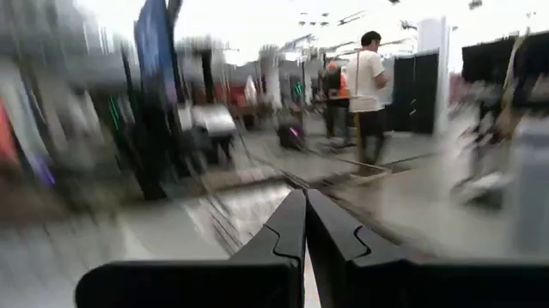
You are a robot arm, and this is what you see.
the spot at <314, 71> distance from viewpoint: 181.2 inches.
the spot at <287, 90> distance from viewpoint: 180.8 inches.
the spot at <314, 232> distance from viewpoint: 3.3 inches.
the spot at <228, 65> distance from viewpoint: 169.9 inches.
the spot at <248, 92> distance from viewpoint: 176.5 inches.
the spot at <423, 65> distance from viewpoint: 183.8 inches.
